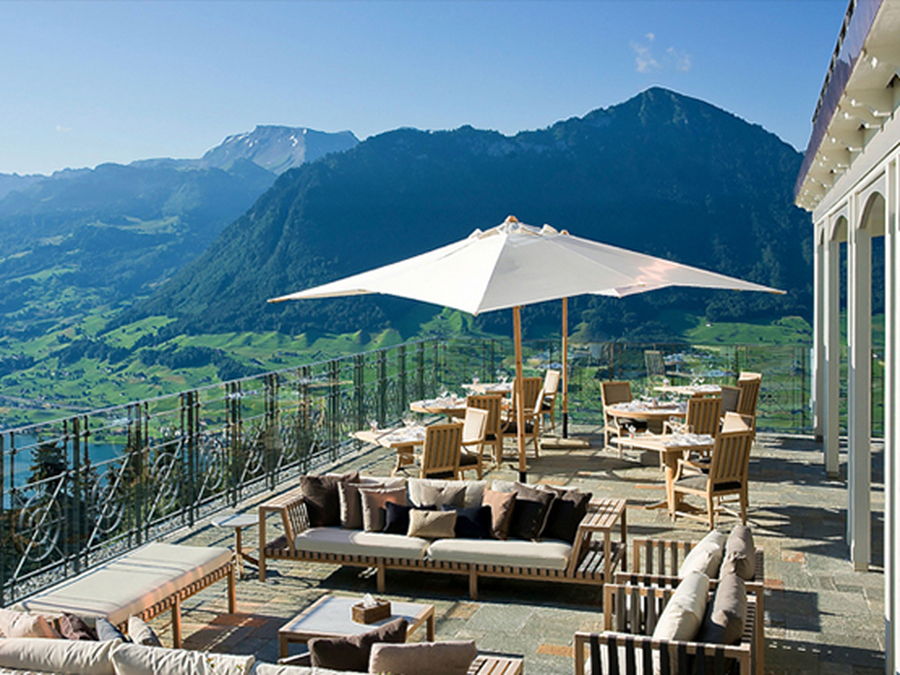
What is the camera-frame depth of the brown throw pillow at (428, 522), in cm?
605.5
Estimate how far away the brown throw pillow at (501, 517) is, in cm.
594.9
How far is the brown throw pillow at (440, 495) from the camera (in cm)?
628.5
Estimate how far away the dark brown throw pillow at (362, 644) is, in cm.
320.9
